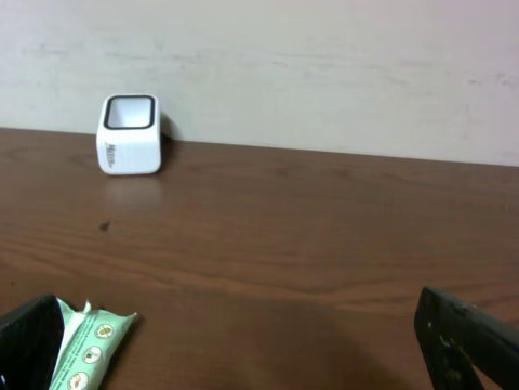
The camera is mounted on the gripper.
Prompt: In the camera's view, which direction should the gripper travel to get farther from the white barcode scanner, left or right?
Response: right

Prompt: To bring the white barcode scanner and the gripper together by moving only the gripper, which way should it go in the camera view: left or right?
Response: left

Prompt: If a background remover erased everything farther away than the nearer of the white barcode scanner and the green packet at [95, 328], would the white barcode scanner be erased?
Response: yes

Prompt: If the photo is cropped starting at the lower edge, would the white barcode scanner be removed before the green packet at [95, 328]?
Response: no

